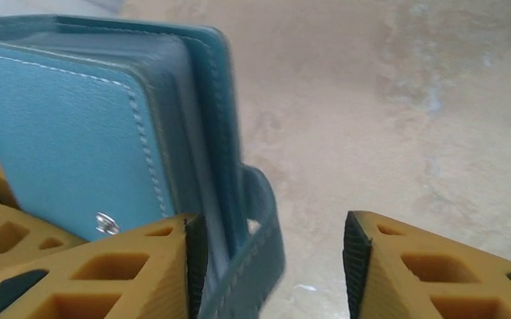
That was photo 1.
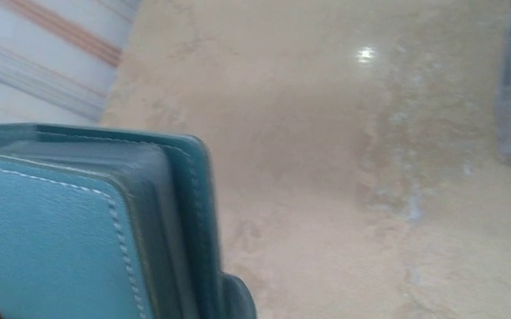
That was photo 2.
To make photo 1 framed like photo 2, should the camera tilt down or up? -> up
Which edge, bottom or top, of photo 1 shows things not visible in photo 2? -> bottom
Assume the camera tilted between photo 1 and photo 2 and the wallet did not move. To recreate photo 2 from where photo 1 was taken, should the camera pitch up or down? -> up
